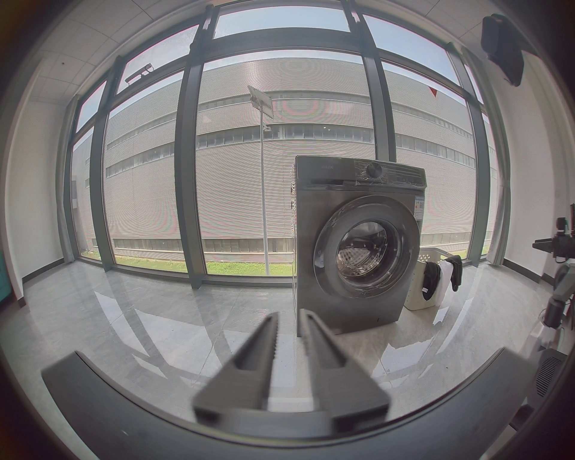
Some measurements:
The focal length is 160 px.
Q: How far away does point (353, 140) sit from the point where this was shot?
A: 39.7 inches
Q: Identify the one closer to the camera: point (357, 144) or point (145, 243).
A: Point (357, 144)
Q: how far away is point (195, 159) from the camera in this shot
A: 41.5 inches
